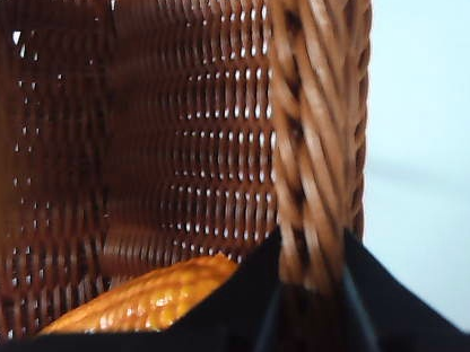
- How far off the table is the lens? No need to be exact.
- 0.28 meters
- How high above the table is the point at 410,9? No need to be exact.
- 0.00 meters
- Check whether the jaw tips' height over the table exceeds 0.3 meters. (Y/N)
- N
